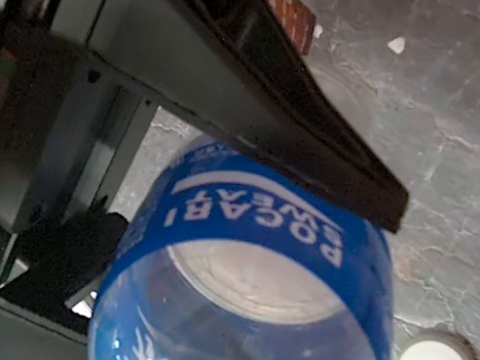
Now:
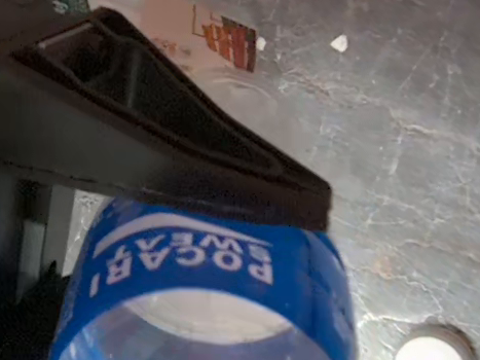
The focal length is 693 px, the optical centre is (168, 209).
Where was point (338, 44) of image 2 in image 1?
[395, 46]
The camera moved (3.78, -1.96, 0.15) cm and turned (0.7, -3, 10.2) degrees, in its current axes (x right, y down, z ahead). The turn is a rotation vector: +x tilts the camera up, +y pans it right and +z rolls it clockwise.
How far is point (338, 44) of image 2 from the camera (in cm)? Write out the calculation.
In image 1: (395, 46)
Lens distortion: small, but non-square pixels can throw off triangulation
Estimated depth: about 38.6 cm
